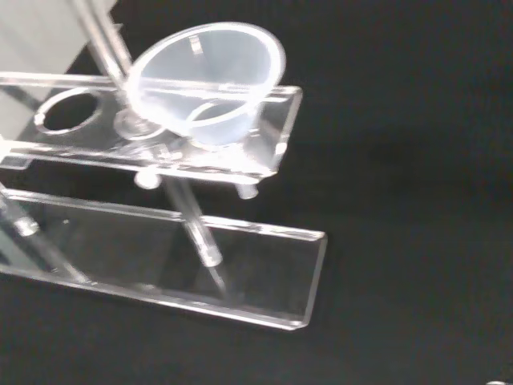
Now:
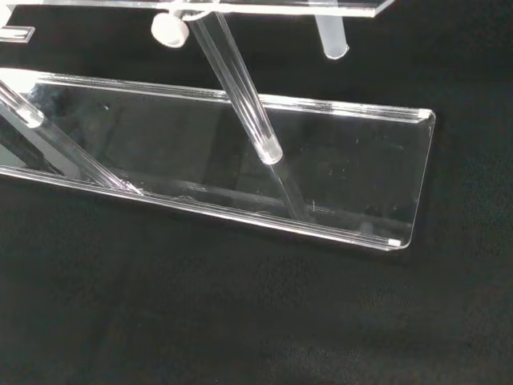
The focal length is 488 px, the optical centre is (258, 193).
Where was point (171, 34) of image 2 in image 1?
[150, 182]
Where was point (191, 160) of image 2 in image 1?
[152, 263]
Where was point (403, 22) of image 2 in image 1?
[308, 171]
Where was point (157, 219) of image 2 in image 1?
[122, 308]
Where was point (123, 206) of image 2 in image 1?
[96, 298]
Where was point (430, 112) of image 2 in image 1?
[323, 234]
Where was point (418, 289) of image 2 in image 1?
[311, 357]
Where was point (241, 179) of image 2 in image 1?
[189, 277]
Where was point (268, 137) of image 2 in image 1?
[210, 247]
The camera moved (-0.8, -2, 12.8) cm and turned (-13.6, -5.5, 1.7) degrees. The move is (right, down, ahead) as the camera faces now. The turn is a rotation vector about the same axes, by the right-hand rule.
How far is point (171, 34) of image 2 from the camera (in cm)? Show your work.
Match in image 1: (150, 182)
Lens distortion: small
With the camera's turn undone = (150, 182) rotated by (13.6, 5.5, -1.7) degrees = (194, 67)
Parallax in y = 67 - 34 = 33 px
Pixels from centre = 67 - 193 = -126 px
Depth = (focal length · move down - pixels from centre · move ahead) / parallax = (488 · (-2) - (-126) · 12.8) / 33 = (-976 - (-1612.8)) / 33 = 636.8 / 33 = 19.3 cm
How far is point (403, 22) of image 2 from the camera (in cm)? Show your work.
Match in image 1: (308, 171)
Lens distortion: small
With the camera's turn undone = (308, 171) rotated by (13.6, 5.5, -1.7) degrees = (357, 48)
Parallax in x = 357 - 403 = -46 px
Pixels from centre = 357 - 258 = 99 px
Depth = (focal length · move right - pixels from centre · move ahead) / parallax = (488 · (-0.8) - 99 · 12.8) / (-46) = (-390.4 - 1267.2) / (-46) = -1657.6 / (-46) = 36.0 cm
